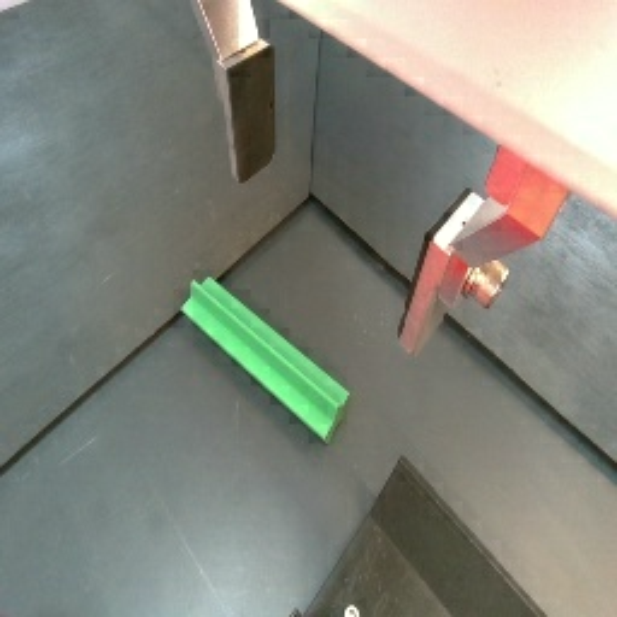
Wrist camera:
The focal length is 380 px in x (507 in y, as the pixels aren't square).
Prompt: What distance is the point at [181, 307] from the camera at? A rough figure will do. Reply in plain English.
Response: In camera coordinates, the point at [181, 307] has a depth of 13 inches.

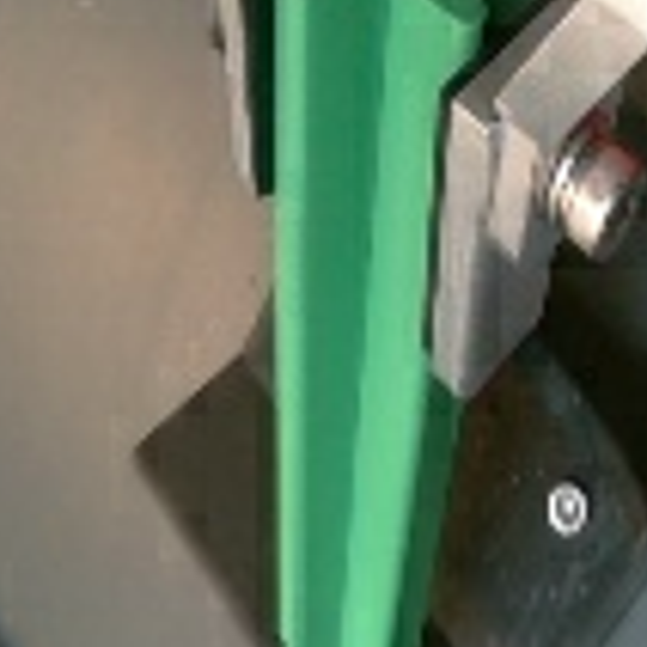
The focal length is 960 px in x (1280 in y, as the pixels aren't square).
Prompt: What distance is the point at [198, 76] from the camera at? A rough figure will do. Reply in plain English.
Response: In camera coordinates, the point at [198, 76] has a depth of 12 inches.

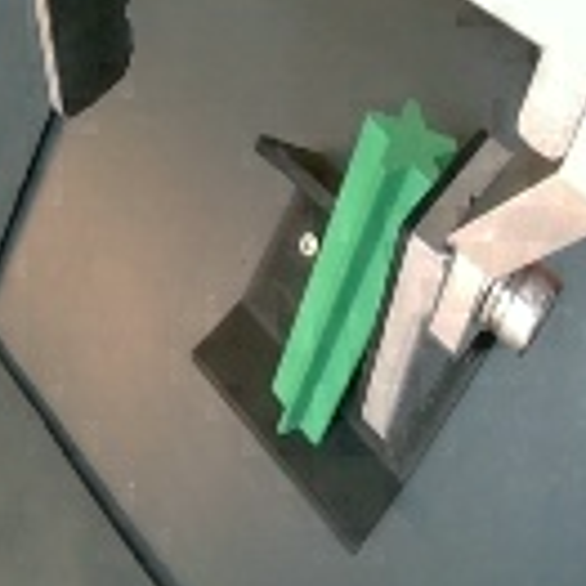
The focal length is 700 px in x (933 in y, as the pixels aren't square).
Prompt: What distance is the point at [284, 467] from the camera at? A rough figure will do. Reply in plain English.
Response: In camera coordinates, the point at [284, 467] has a depth of 15 inches.

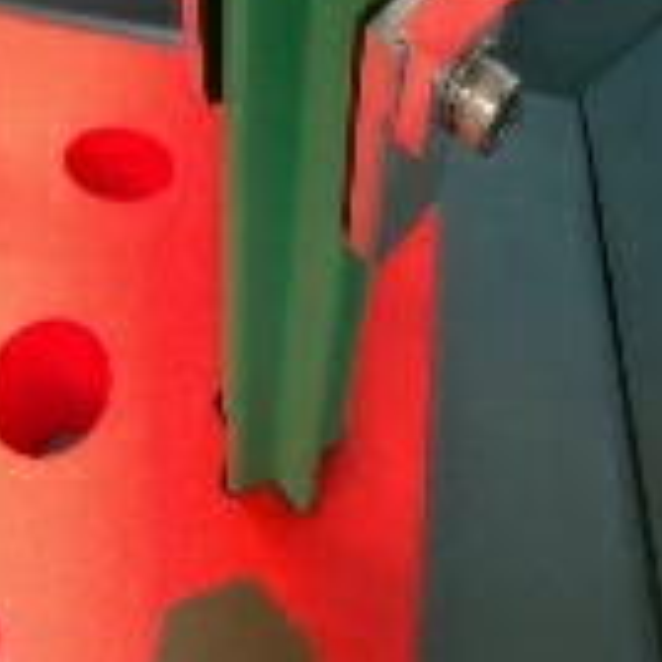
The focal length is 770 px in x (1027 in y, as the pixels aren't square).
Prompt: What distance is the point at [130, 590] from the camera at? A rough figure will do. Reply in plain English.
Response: In camera coordinates, the point at [130, 590] has a depth of 8 inches.

